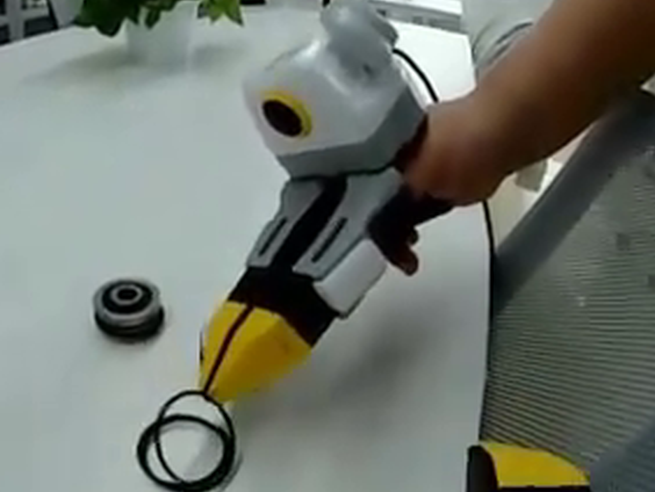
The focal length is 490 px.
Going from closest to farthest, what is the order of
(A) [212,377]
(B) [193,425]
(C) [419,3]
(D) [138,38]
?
(A) [212,377], (B) [193,425], (D) [138,38], (C) [419,3]

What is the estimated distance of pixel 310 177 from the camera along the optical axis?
266 mm

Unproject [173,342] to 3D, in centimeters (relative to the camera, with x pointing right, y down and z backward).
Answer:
(-9.0, 5.8, -27.7)

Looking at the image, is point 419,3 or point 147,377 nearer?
point 147,377

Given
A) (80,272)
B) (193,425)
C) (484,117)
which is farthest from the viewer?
(80,272)

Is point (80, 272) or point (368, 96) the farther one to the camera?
point (80, 272)

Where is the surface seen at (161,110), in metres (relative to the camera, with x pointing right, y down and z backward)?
(-0.218, -0.184, -0.613)

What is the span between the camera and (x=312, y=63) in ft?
0.689

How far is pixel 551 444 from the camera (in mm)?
249

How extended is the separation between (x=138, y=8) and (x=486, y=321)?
785 mm

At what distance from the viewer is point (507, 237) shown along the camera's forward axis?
415mm

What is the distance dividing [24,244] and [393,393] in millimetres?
291

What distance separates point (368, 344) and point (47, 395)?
19.1cm

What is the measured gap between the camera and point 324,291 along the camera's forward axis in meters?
0.210

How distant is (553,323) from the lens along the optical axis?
324mm

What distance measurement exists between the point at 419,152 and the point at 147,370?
18.8 cm

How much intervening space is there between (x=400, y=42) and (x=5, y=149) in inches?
43.45

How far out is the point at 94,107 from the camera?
2.004 ft

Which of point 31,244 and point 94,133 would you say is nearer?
point 31,244

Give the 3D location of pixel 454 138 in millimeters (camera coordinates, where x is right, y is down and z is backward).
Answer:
(69, -55, -250)

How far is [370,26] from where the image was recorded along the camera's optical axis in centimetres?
20.8

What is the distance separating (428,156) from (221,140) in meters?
0.352

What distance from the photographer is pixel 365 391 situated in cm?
27.1
